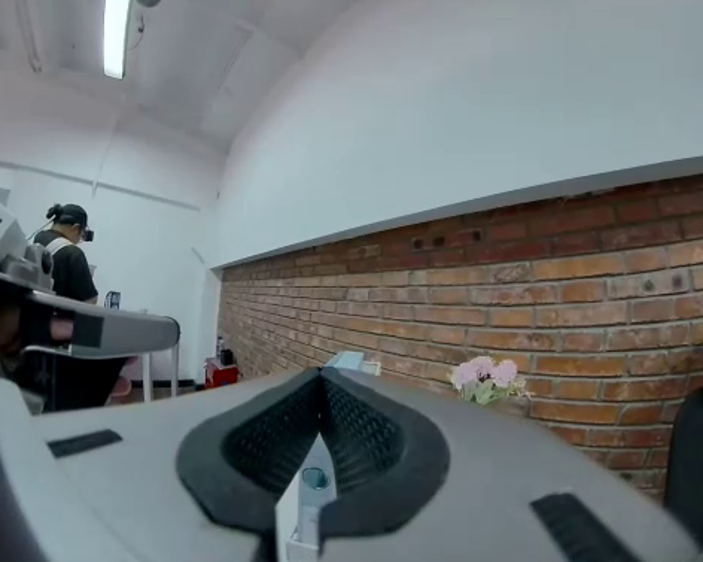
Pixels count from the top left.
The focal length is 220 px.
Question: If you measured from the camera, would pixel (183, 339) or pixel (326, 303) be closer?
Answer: pixel (326, 303)

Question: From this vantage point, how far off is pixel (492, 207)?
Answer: 54 cm

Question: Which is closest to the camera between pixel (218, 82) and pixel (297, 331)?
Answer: pixel (297, 331)

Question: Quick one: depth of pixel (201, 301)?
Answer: 215 cm

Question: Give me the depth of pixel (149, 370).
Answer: 120 cm

